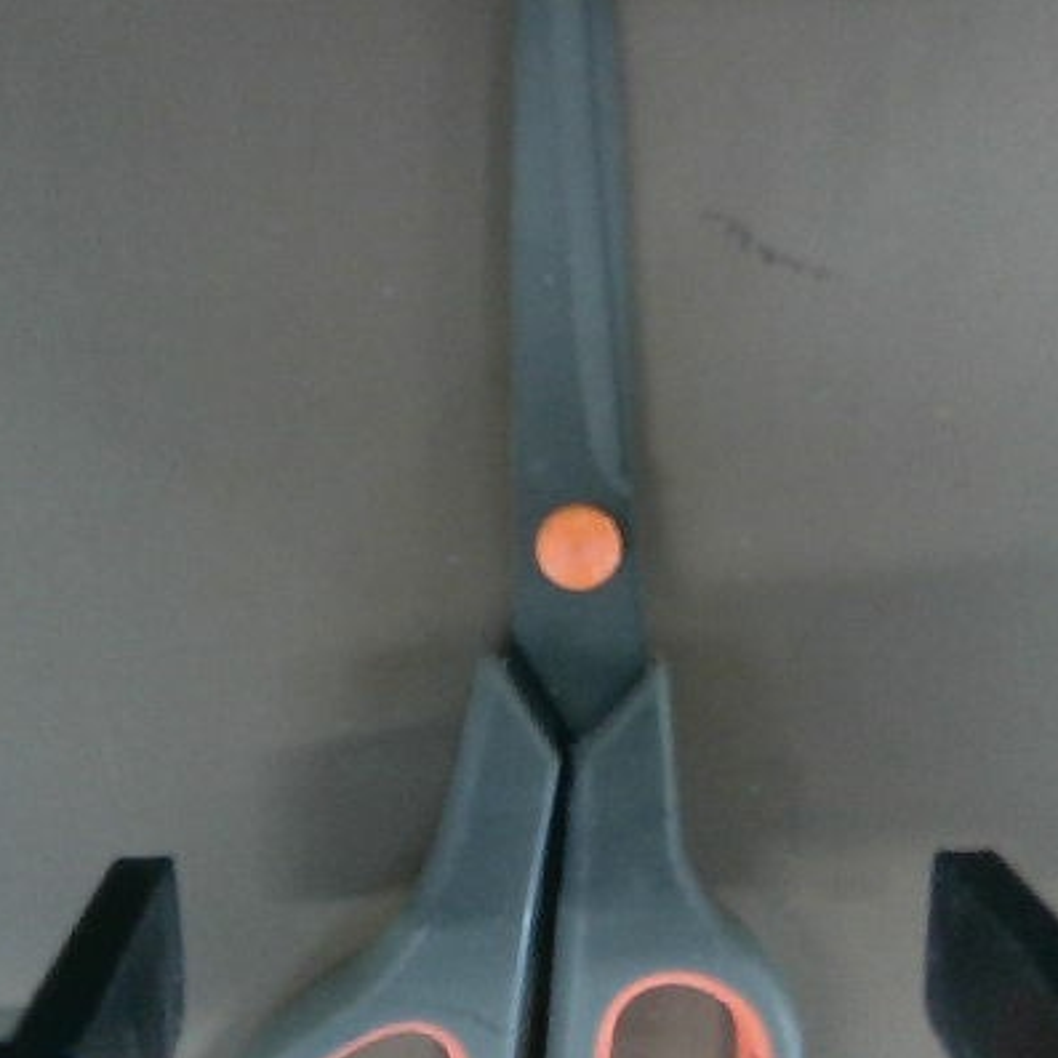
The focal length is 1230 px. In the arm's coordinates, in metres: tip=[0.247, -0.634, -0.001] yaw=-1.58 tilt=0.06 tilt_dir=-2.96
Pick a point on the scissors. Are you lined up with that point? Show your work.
Scissors: at (558, 904)
Spot straight below the gripper: (543, 965)
Error right in the image ≈ 0.002 m
Error up in the image ≈ 0.007 m
Image right, in the arm's axes = (cos(yaw), sin(yaw)) = (cos(-1.58), sin(-1.58)) = (-0.009, -1.000)
Image up, in the arm's axes = (-sin(yaw), cos(yaw)) = (1.000, -0.009)
Move = error right * image right + error up * image up = 0.002 * (-0.009, -1.000) + 0.007 * (1.000, -0.009) = (0.007, -0.002) m
Target = tip + move = (0.247, -0.634) + (0.007, -0.002) = (0.254, -0.636) m
Length of the move = sqrt(0.007^2 + (-0.002)^2) = 0.007 m
Lined up (within 0.02 m)? 0.007 < 0.02, so yes
